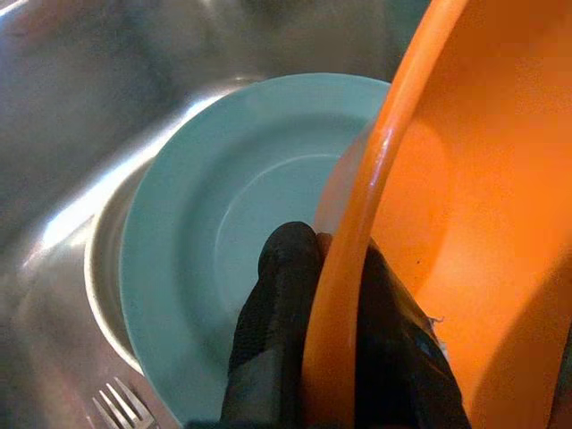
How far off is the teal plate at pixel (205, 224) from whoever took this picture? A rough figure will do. 207 mm.
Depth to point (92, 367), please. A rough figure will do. 234 mm.
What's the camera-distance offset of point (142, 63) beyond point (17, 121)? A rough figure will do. 40 mm.
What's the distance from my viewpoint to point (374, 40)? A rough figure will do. 243 mm.
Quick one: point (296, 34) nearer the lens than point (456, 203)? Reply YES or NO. NO.
